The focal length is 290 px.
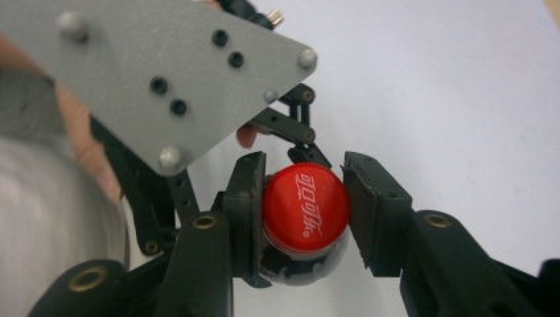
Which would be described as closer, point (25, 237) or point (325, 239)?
point (325, 239)

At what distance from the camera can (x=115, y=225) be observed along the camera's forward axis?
0.957ft

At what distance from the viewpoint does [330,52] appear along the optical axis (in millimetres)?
348

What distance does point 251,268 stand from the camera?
7.8cm

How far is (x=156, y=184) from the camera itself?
0.156 m

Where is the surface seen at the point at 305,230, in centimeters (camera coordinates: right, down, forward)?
(0.8, 2.3, 9.1)

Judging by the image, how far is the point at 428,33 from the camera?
359 millimetres

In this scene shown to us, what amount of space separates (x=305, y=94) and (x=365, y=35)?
0.790 ft

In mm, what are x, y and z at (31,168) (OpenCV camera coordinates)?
(-231, 10, 264)

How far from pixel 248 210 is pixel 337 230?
3.4cm

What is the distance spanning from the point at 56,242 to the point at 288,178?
24.6 cm

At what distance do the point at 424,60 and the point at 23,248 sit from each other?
437 mm

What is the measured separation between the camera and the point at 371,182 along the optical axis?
8.1 centimetres

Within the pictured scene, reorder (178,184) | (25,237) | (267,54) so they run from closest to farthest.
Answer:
(267,54)
(178,184)
(25,237)

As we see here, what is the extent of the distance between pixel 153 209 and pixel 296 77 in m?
0.104

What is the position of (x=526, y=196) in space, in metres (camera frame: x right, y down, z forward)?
(0.255, 0.039, 0.294)

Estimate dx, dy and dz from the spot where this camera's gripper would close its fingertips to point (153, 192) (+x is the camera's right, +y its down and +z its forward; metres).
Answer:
(-0.077, 0.012, 0.044)

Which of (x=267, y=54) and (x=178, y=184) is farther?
(x=178, y=184)

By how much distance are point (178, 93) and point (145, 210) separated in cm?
7.7

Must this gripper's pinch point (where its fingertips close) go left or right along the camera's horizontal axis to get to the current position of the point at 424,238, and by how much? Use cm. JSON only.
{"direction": "right", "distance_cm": 2.3}

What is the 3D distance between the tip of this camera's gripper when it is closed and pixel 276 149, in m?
0.196

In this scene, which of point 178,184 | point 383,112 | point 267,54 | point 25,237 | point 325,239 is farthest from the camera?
point 383,112

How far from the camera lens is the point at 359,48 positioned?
1.150 feet

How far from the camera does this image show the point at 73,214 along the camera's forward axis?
0.261 m

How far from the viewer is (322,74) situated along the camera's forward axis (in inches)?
13.31

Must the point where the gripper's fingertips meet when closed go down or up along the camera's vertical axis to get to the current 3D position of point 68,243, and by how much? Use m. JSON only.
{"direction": "down", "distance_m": 0.067}

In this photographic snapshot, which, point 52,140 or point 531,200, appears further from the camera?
point 52,140
